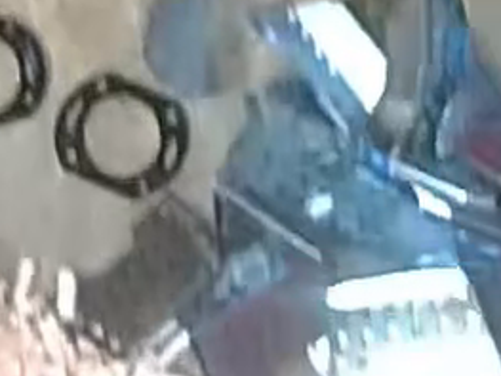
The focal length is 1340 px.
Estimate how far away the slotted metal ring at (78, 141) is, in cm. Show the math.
Edges: (58, 109), (183, 164)
Real size ≈ 6.1 cm
Size in pixels = sqrt((183 - 58)^2 + (164 - 109)^2) = 137 px
Depth = focal length * real size / size in pixels = 1340 * 6.1 / 137 = 59.7 cm
